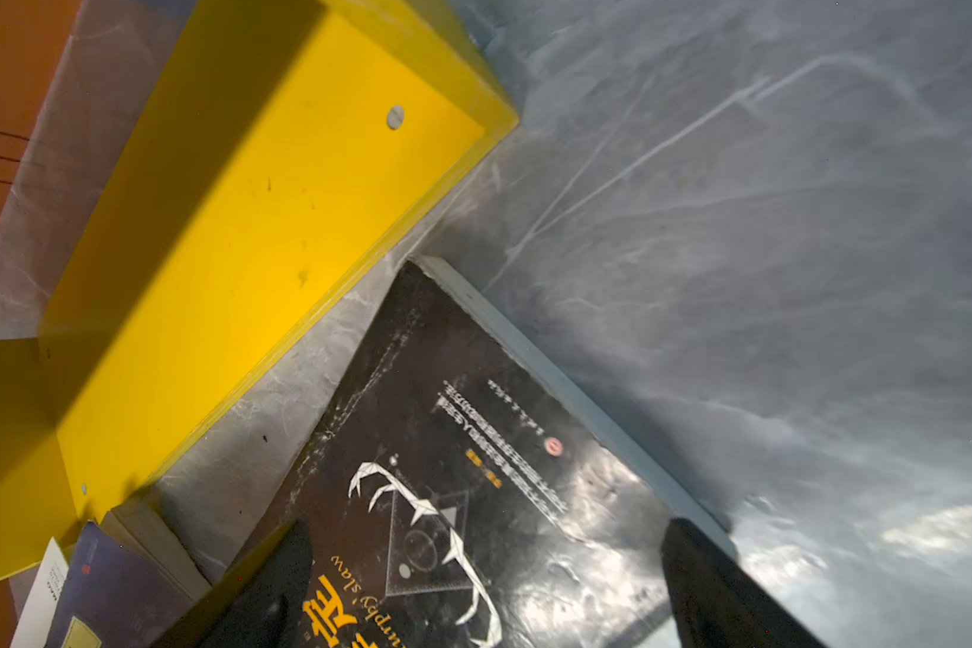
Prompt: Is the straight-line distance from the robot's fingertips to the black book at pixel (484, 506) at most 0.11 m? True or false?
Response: true

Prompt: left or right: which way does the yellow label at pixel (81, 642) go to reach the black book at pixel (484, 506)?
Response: right

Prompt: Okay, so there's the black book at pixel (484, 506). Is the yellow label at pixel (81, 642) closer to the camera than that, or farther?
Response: farther

